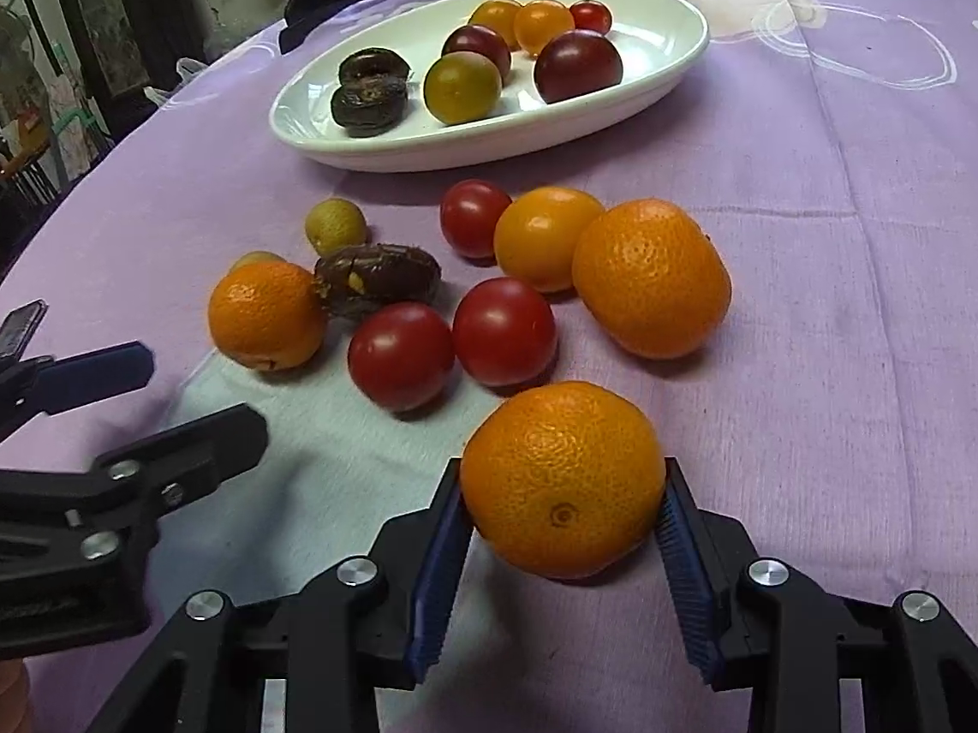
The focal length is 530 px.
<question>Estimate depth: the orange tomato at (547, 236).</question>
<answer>That's 16.0 cm.</answer>
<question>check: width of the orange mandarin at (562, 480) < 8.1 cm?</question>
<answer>Yes</answer>
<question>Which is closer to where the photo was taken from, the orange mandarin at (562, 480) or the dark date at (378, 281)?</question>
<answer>It looks like the orange mandarin is nearer.</answer>
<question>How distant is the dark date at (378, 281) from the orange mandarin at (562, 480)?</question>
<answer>8.7 cm or so.</answer>
